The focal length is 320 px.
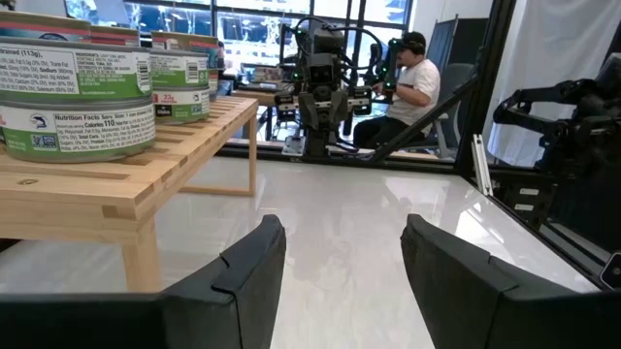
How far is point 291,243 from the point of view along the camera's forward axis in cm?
38.5

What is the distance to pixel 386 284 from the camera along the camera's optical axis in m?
0.327

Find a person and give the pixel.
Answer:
[412,82]

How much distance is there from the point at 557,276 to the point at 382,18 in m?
3.027

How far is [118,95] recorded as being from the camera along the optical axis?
0.202 m

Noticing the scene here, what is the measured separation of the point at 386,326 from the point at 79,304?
0.285 m

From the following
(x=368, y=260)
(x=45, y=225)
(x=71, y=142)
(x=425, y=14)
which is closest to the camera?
(x=45, y=225)

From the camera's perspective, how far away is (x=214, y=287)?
0.197 ft

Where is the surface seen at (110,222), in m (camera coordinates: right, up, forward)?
(-0.108, -0.024, 0.165)

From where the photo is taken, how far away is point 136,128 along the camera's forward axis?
21.7cm

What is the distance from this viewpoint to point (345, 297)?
307mm

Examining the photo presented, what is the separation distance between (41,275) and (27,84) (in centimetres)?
22.7

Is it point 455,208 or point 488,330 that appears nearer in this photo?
point 488,330

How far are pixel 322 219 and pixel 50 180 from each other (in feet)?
1.041

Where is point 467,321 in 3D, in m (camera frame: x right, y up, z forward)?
(0.033, -0.031, 0.068)

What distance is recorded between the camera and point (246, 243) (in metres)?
0.082

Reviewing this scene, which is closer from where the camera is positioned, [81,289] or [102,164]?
[102,164]

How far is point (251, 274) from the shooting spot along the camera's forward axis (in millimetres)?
67
